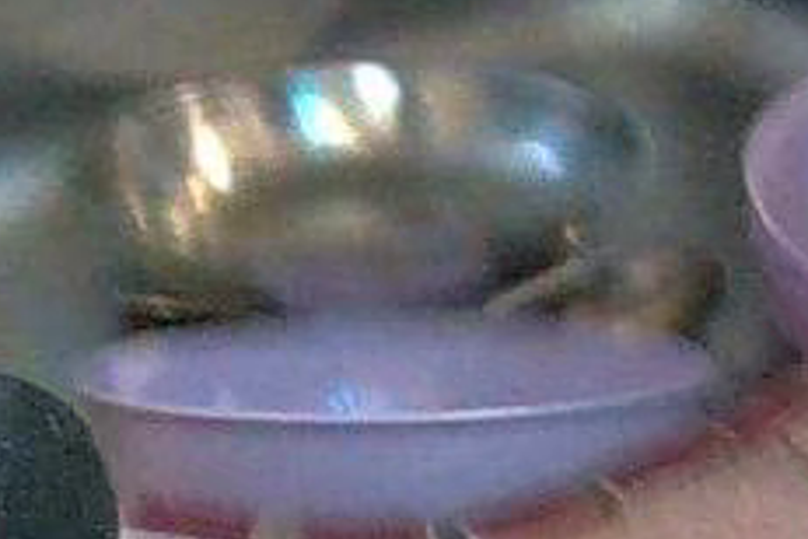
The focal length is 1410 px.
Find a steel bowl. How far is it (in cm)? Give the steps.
Pixel: (365, 183)
Edges: (113, 198), (630, 170)
Span in the image = √((630 − 113)² + (198 − 170)²) = 518 px
Actual span ≈ 18.3 cm
Distance from the camera = focal length × actual span ÷ span in the image = 1410 × 18.3 ÷ 518 = 49.8 cm
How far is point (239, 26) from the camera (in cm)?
47.1
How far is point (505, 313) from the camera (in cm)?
41.7
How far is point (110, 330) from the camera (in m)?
0.422
